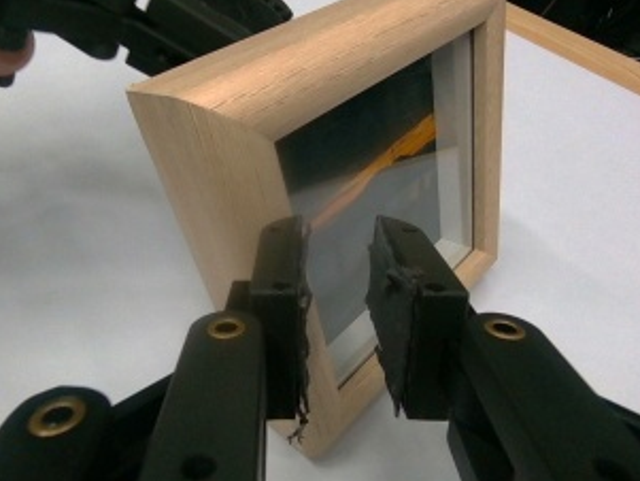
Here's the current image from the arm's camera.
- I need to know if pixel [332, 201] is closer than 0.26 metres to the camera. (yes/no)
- yes
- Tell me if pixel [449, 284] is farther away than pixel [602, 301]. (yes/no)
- no
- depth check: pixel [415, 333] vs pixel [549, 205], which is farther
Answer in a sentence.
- It's pixel [549, 205].
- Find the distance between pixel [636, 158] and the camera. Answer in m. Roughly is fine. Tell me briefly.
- 0.29 metres from the camera.
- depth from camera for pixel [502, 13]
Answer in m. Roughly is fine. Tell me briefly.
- Maybe 0.14 metres.
